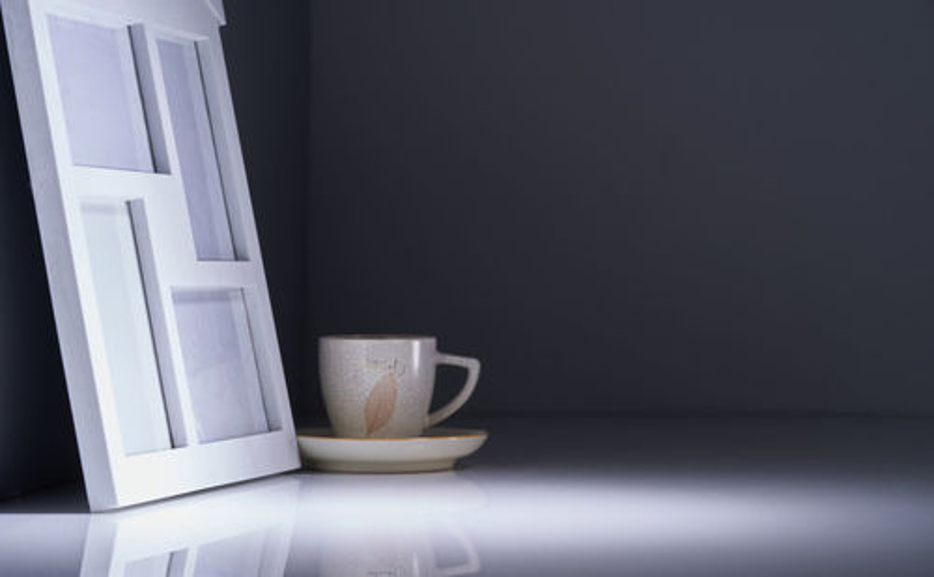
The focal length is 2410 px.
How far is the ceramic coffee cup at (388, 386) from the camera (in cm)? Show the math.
Opposite edges: (319, 378), (479, 378)
Actual span ≈ 11.0 cm
Span in pixels = 479 − 319 = 160 px
Depth = focal length × actual span ÷ span in pixels = 2410 × 11.0 ÷ 160 = 165.7 cm
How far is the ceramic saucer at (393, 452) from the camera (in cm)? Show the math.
Opposite edges: (297, 444), (484, 444)
Actual span ≈ 12.8 cm
Span in pixels = 484 − 297 = 187 px
Depth = focal length × actual span ÷ span in pixels = 2410 × 12.8 ÷ 187 = 165.0 cm
